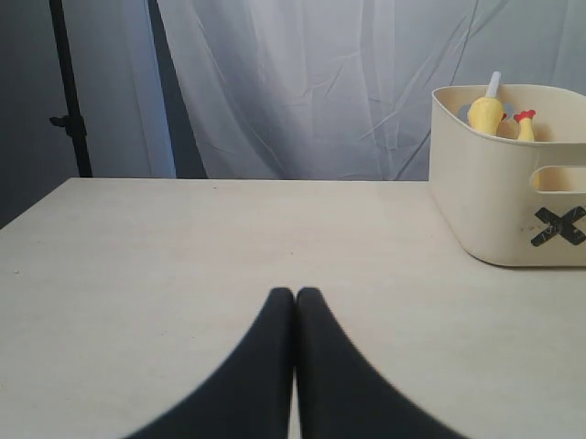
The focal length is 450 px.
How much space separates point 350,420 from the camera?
6.2 cm

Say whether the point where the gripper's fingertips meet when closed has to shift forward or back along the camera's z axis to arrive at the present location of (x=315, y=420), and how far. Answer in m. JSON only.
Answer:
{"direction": "back", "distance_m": 0.056}

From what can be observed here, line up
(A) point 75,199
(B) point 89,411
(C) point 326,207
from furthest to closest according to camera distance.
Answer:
(A) point 75,199
(C) point 326,207
(B) point 89,411

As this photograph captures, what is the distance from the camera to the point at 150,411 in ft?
1.09

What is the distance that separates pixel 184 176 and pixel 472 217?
2.214 ft

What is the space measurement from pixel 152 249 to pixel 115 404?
21.6 centimetres

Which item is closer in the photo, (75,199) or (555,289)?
(555,289)

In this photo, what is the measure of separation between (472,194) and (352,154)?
39.0 cm

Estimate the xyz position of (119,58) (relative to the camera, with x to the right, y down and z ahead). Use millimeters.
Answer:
(-341, -276, 899)

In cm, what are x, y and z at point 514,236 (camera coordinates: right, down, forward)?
(22.3, 3.8, 45.6)

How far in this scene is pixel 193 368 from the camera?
0.37 m

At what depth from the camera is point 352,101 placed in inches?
31.46

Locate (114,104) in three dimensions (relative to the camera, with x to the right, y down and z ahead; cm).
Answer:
(-37.1, -19.7, 95.1)

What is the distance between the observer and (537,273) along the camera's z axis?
0.47 meters

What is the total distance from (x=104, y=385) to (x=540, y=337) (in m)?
0.36

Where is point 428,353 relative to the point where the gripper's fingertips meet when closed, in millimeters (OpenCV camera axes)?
(111, 96, 256)

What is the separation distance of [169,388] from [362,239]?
0.902 ft

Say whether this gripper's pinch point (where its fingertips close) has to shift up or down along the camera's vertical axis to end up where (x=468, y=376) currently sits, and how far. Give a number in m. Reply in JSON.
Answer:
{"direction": "down", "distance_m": 0.106}

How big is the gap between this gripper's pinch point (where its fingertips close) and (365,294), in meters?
0.34

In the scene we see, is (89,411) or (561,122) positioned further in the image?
(561,122)

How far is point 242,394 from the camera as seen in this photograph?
0.228ft

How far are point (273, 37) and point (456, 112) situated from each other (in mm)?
336

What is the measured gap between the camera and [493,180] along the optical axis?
441 mm

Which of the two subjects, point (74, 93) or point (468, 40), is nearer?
point (468, 40)

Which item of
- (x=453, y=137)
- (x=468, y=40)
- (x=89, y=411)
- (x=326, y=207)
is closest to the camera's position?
(x=89, y=411)

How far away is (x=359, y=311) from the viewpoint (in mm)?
423

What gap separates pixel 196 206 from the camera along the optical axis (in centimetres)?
62.7
